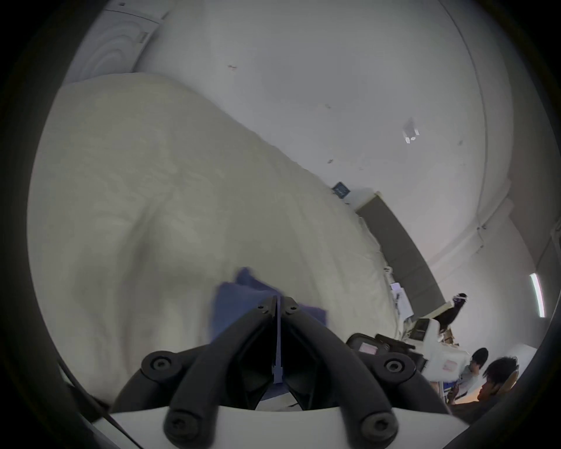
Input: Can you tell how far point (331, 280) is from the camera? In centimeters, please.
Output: About 45.3 centimeters.
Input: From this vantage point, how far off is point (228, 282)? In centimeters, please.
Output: Point (228, 282) sits about 23.7 centimeters away.
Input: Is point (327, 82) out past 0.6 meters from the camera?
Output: yes
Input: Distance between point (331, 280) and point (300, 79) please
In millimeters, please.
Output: About 1125 millimeters, straight-line.
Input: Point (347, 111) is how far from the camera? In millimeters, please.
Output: Roughly 949 millimeters.
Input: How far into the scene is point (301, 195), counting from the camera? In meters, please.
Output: About 0.715 meters.
